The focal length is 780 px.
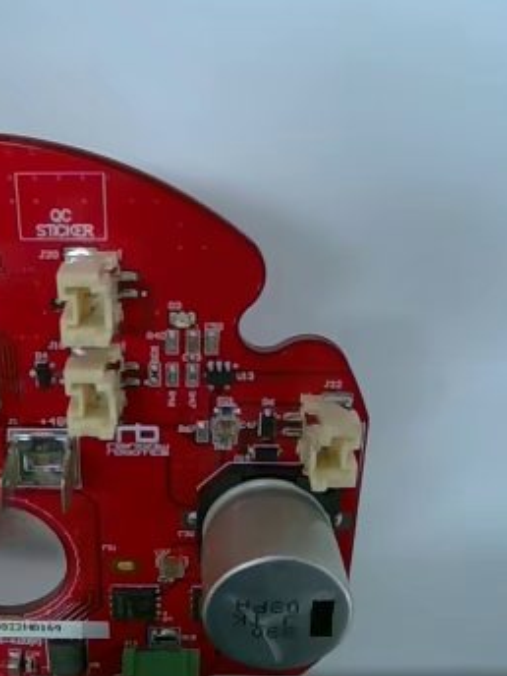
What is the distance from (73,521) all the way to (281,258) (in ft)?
0.16

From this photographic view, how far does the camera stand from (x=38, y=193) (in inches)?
3.74

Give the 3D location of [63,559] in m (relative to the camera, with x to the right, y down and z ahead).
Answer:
(-0.028, 0.033, 0.113)

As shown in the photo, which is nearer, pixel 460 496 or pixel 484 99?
pixel 484 99

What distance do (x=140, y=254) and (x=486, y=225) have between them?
0.179ft

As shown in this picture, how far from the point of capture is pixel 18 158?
0.305 ft

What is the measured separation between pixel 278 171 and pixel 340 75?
16mm

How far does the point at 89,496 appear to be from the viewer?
0.11 metres

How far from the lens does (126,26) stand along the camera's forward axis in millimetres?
102

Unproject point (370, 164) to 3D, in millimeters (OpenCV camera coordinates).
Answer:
(17, -25, 115)

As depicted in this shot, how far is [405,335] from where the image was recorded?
12.5cm

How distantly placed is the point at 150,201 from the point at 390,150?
0.125 feet

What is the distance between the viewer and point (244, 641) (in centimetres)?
10.1

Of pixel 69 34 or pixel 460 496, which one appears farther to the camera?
pixel 460 496

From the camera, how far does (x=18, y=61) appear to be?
0.332 ft

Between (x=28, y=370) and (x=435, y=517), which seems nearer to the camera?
(x=28, y=370)

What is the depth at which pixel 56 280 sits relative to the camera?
0.326ft
